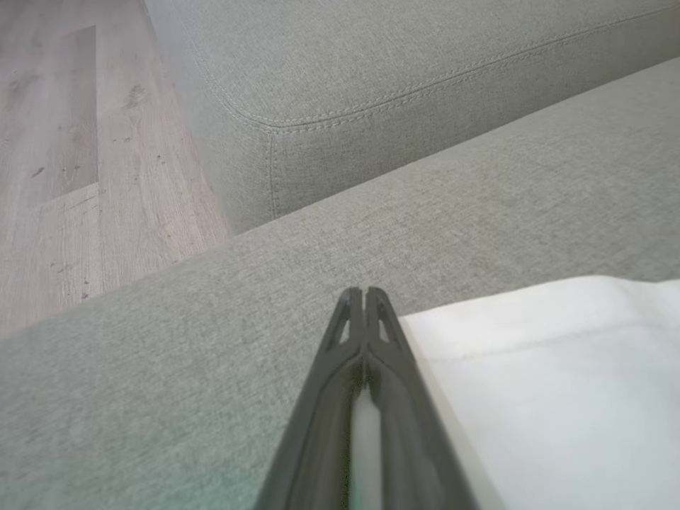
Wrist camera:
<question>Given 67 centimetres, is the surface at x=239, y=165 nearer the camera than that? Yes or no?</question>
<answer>yes</answer>
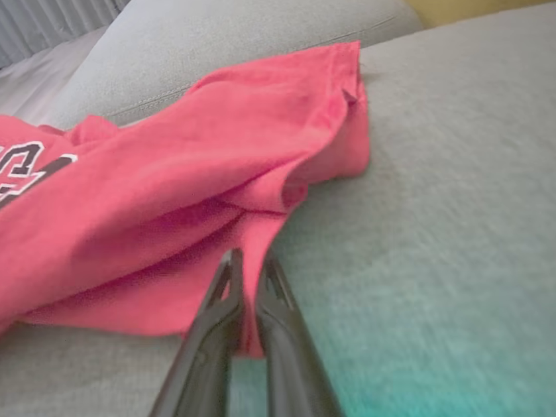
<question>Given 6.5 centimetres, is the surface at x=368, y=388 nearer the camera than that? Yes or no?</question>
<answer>no</answer>
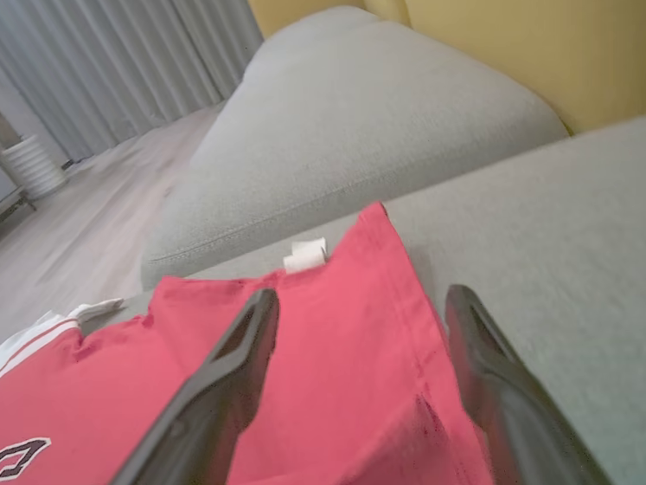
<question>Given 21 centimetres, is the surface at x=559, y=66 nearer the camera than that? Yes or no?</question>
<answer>no</answer>
